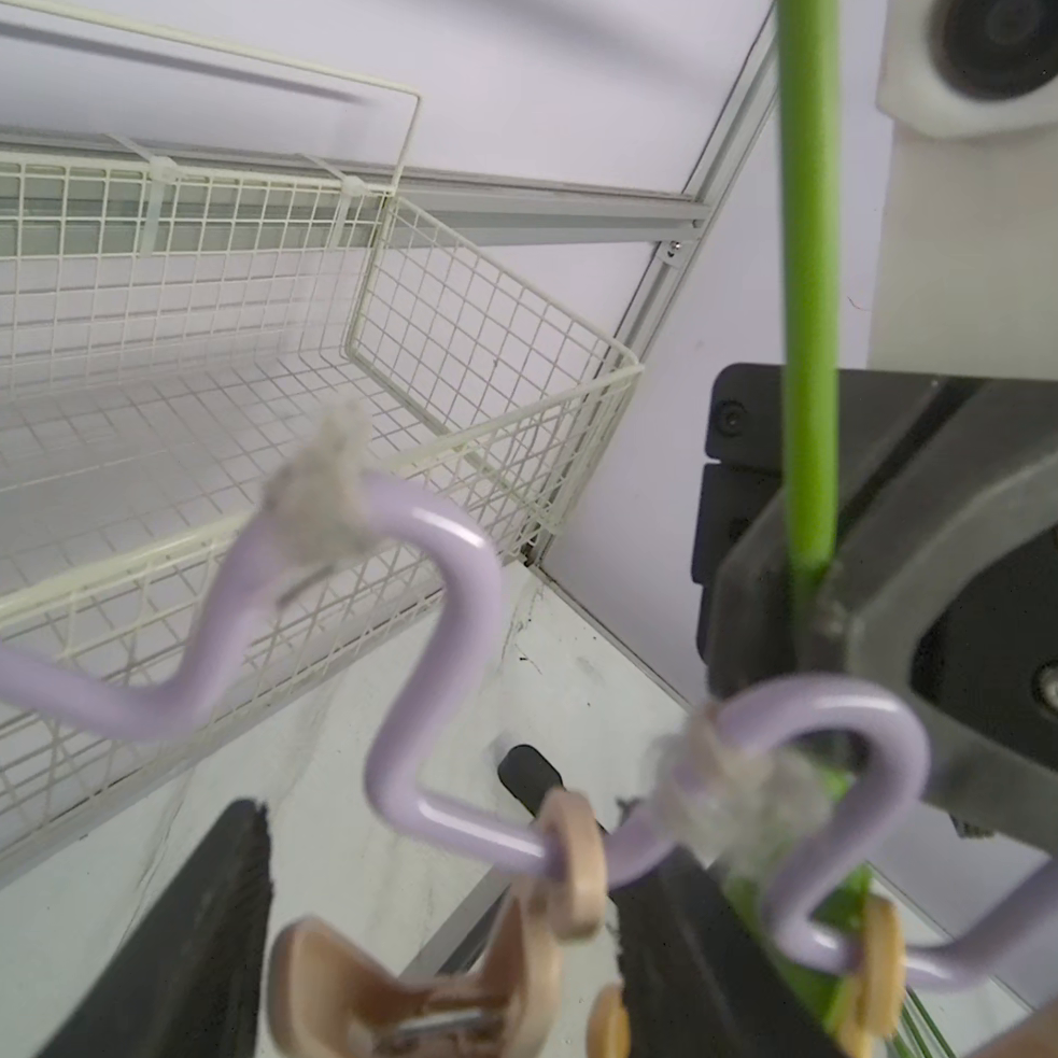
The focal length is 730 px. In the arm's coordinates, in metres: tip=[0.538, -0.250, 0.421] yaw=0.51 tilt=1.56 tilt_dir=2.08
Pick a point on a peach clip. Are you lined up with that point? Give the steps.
Peach clip: at (406, 1013)
Going straight down, the gripper lands at: (451, 839)
Offset right in the picture: about -0.002 m
Offset up in the picture: about -0.014 m
Picture right, in the arm's axes = (cos(yaw), sin(yaw)) = (cos(0.51), sin(0.51)) = (0.873, 0.488)
Picture up, in the arm's axes = (-sin(yaw), cos(yaw)) = (-0.488, 0.873)
Move = offset right * picture right + offset up * picture up = -0.002 * (0.873, 0.488) + (-0.014) * (-0.488, 0.873) = (0.005, -0.013) m
New position = tip + move = (0.538, -0.250) + (0.005, -0.013) = (0.543, -0.263) m
Distance to move = sqrt(0.005^2 + (-0.013)^2) = 0.014 m
Lined up (within 0.02 m)? 0.014 < 0.02, so yes
